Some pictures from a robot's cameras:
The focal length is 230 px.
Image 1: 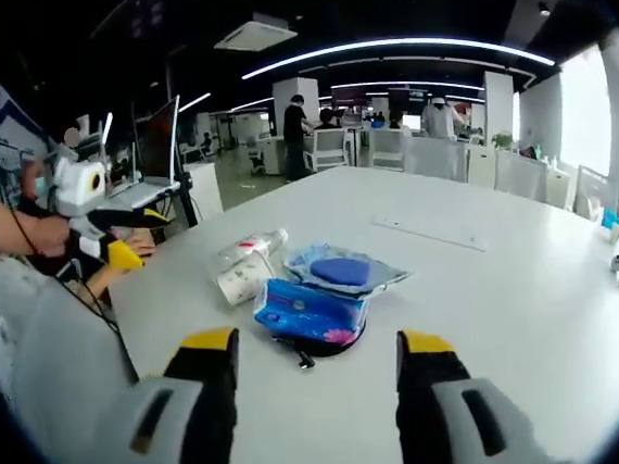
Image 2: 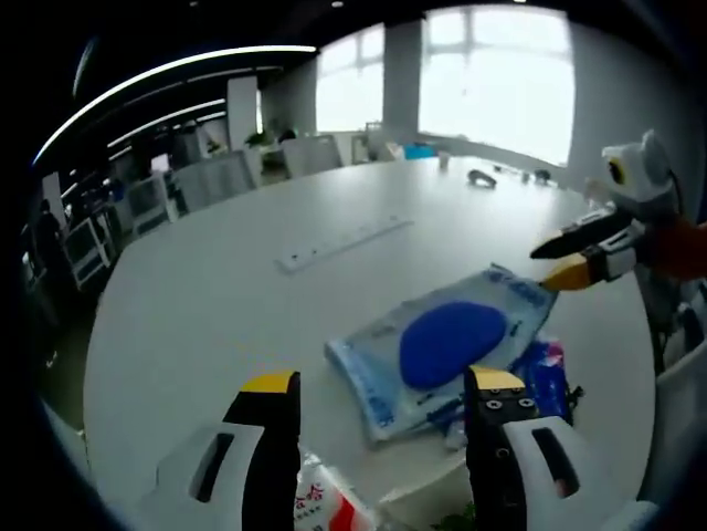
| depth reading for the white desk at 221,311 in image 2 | 10 in |
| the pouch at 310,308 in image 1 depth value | 11 in |
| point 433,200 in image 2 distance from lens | 24 in |
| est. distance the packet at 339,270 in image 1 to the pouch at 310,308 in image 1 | 3 in |
